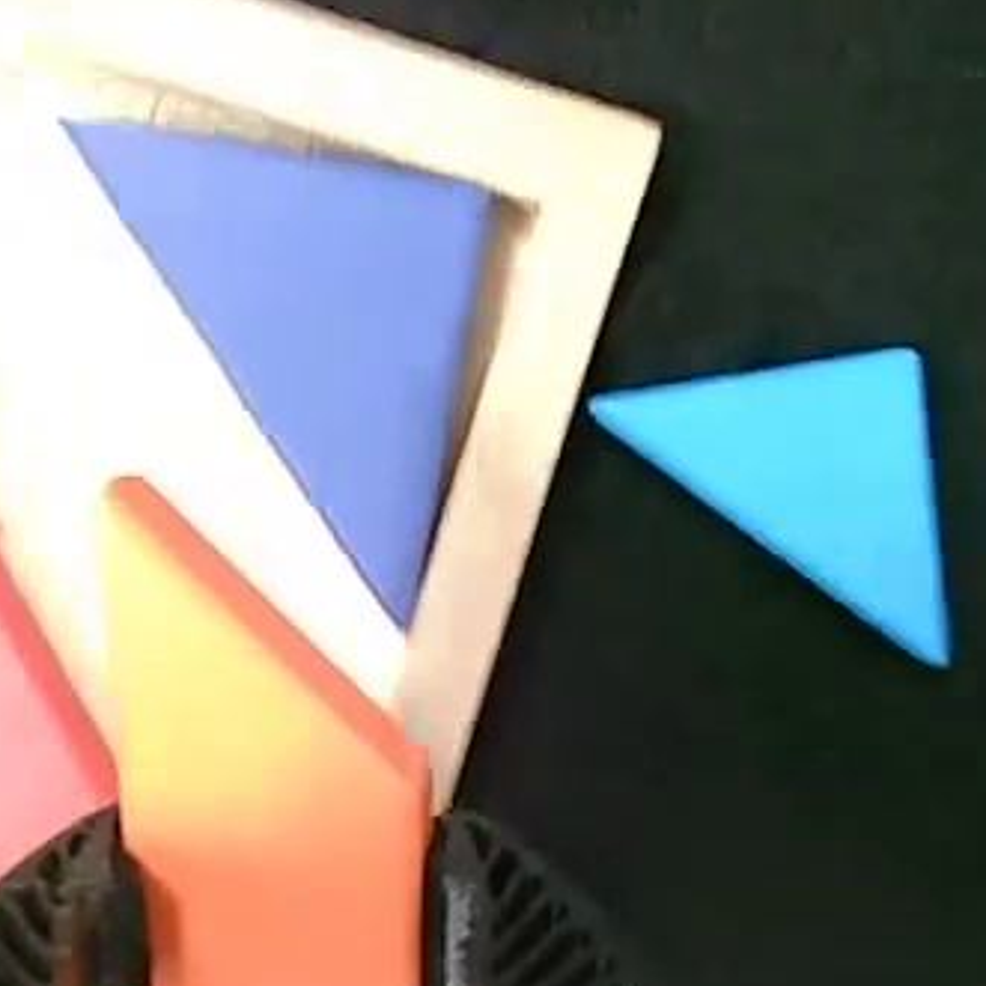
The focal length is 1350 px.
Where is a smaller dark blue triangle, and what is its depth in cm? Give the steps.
Location: (299, 311)
Endpoints: (229, 383), (495, 207)
Span in the image = sqrt((495 - 229)^2 + (383 - 207)^2) = 319 px
Physical span ≈ 3.4 cm
Distance from the camera = focal length * physical span / span in the image = 1350 * 3.4 / 319 = 14.4 cm
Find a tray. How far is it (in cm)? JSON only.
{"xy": [555, 367], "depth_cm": 14.6}
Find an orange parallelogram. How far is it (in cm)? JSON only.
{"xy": [260, 764], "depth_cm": 12.5}
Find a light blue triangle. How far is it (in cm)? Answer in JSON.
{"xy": [802, 478], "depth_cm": 14.5}
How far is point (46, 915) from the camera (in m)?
0.115
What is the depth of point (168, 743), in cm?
12.9
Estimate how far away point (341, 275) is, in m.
0.145
